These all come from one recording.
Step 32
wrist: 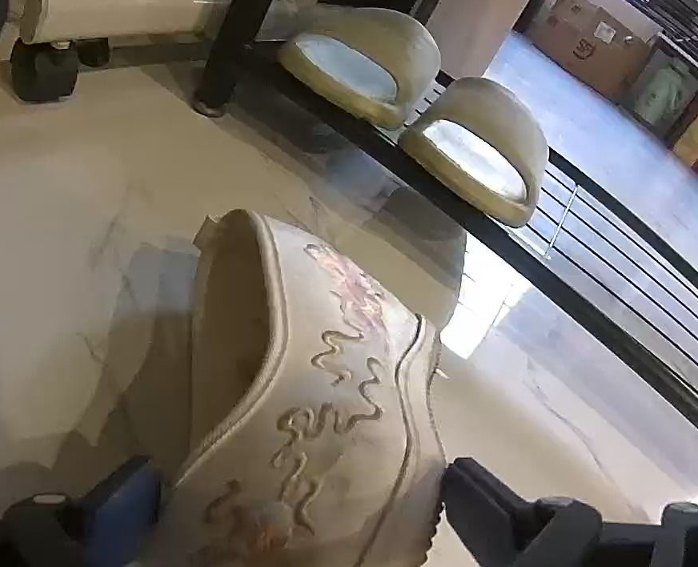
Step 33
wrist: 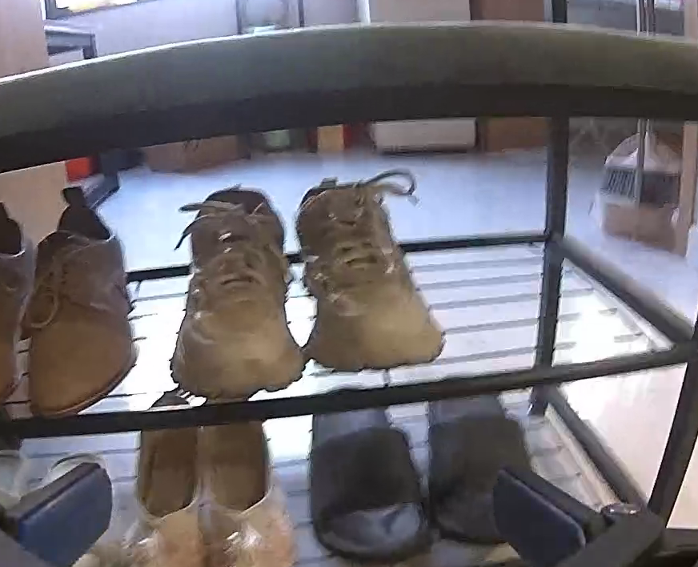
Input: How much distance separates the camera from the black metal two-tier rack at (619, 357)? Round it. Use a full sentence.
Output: The photo places the black metal two-tier rack at (619, 357) at a depth of 17 inches.
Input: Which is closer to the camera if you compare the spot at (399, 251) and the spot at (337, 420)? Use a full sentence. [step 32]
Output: The nearer to the camera, of the spot at (399, 251) and the spot at (337, 420), is the spot at (337, 420).
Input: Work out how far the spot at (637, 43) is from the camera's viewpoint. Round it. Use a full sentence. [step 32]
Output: The estimated depth of the spot at (637, 43) from the camera is 98 inches.
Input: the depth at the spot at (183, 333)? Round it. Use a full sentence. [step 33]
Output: The z-distance from the camera to the spot at (183, 333) is 17 inches.
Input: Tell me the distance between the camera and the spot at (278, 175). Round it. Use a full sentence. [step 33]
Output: The spot at (278, 175) sits 99 inches from the camera.
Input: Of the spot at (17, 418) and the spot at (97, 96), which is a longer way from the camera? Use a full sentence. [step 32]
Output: Of the spot at (17, 418) and the spot at (97, 96), the more remote from the camera is the spot at (97, 96).
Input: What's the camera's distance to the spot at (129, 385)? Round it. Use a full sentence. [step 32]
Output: From the lens, the spot at (129, 385) is about 8 inches away.
